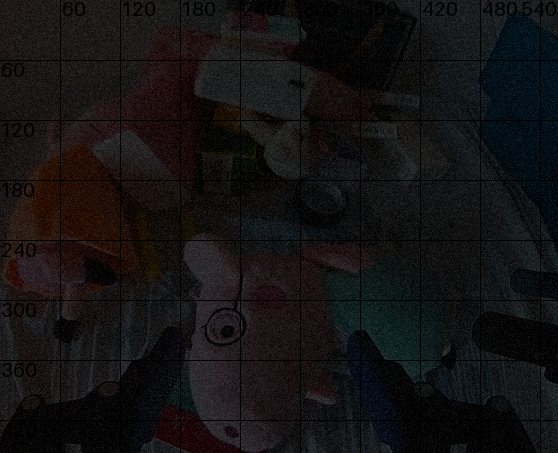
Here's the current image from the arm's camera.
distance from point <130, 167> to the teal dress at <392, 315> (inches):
8.0
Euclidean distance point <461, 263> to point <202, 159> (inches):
11.7
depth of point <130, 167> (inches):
7.6
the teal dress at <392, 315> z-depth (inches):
5.7
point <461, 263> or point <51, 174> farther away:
point <461, 263>
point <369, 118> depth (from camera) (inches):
14.0
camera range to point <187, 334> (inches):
7.8
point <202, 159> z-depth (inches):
9.5
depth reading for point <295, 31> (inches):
10.5
